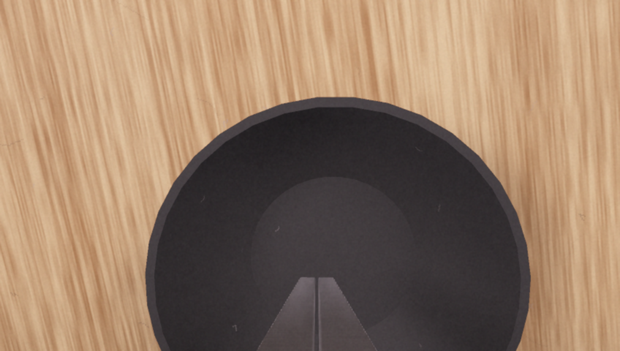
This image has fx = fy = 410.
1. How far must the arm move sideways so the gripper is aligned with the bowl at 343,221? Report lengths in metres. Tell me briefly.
I'd say 0.011 meters to the right.
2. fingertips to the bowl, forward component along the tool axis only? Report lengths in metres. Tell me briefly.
0.037 meters from the fingertips.
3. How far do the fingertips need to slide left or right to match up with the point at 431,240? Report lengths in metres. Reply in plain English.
0.043 meters to the right to line up with the point at 431,240.
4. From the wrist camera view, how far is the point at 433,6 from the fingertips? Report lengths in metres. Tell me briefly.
approx 0.108 meters
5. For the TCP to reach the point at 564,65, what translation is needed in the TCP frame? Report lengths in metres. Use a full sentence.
Travel 0.092 meters to the right, 0.070 meters up and 0.038 meters forward.
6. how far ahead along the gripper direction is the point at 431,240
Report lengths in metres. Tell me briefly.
It's 0.032 meters.
